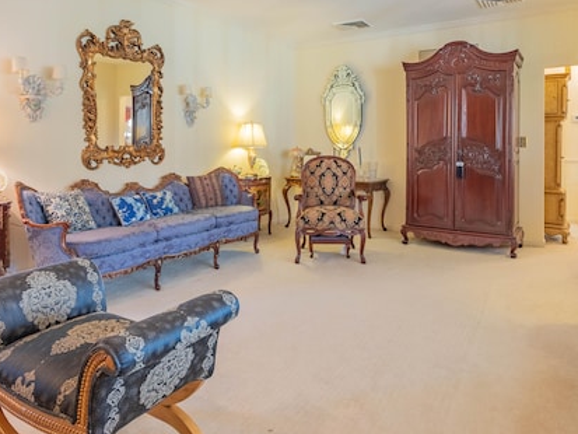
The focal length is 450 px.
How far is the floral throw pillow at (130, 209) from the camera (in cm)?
421.5
